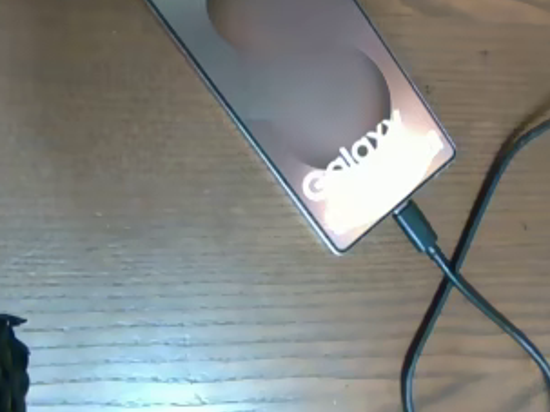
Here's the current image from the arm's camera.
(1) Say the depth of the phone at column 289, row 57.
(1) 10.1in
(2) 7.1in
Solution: 1
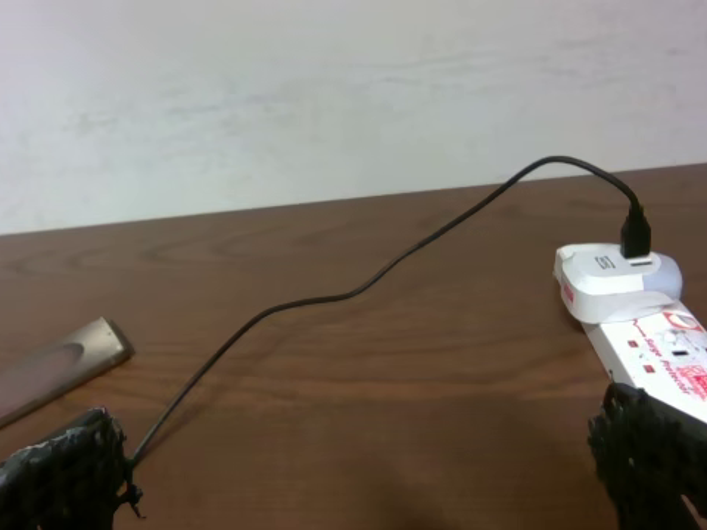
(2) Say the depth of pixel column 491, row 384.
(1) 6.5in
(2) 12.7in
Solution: 2
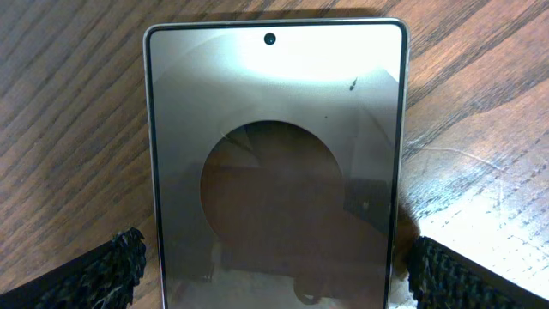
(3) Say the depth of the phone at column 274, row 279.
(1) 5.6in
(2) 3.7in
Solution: 2
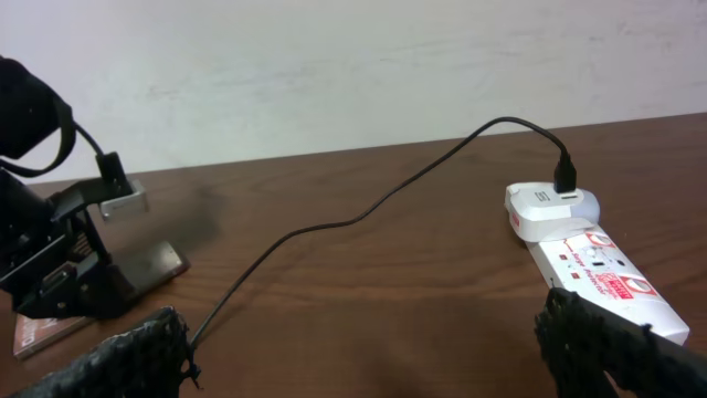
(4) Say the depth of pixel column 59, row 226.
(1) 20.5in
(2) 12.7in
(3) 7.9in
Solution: 2
